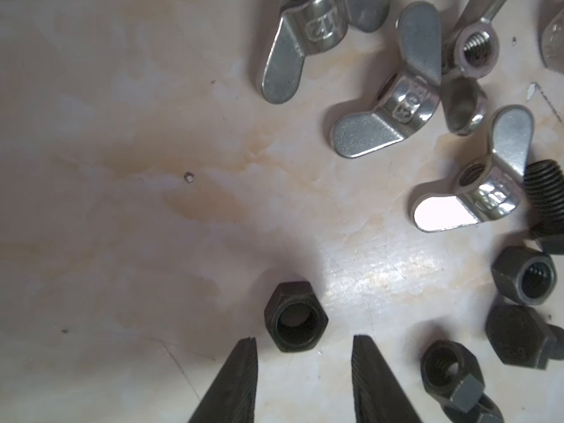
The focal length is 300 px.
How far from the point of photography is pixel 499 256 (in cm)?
12.6

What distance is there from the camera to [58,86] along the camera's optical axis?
96 millimetres

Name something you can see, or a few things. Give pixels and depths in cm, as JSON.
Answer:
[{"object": "black hex nut", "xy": [296, 323], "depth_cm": 11.4}]

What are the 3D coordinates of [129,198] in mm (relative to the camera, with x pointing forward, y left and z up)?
(104, 51, 5)

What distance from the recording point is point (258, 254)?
113 millimetres

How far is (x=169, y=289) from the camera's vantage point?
0.112 metres

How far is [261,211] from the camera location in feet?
0.362

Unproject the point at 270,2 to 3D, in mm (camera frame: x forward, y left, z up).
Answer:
(97, 4, 66)

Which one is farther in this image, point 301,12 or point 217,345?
point 217,345

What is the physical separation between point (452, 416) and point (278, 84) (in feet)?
0.450

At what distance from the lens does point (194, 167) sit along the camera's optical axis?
0.344 ft

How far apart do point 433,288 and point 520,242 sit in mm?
44

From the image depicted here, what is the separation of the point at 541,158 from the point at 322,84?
0.101 m

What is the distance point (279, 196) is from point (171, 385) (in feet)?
0.253

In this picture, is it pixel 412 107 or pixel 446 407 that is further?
pixel 446 407

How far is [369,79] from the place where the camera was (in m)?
0.106

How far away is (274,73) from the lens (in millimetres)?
94
